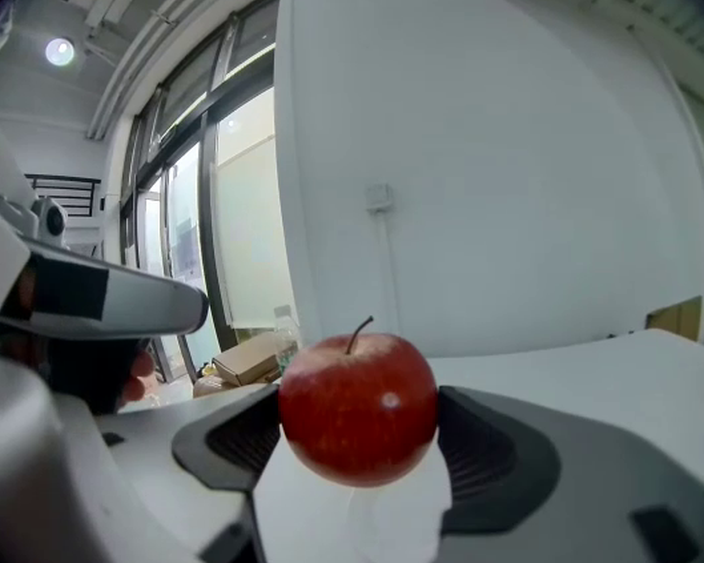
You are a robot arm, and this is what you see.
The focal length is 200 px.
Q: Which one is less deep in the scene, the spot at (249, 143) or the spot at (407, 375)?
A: spot at (407, 375)
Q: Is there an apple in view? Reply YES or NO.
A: YES
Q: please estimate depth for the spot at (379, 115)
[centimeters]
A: 57.4
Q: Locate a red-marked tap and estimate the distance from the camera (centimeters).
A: not visible
